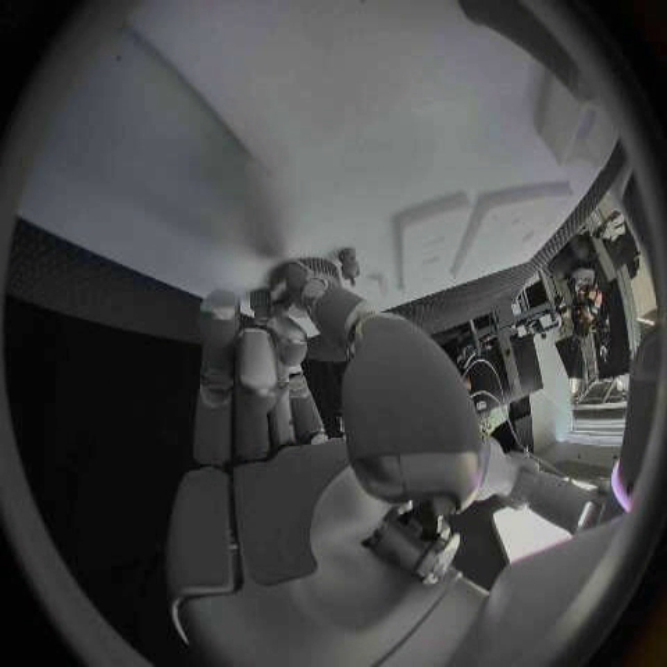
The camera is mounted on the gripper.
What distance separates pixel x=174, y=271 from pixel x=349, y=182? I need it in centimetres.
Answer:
12.5
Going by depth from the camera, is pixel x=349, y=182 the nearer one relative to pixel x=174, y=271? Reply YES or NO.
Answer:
YES
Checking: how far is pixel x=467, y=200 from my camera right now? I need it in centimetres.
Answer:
9.1
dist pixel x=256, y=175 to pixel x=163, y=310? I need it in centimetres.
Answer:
15.8
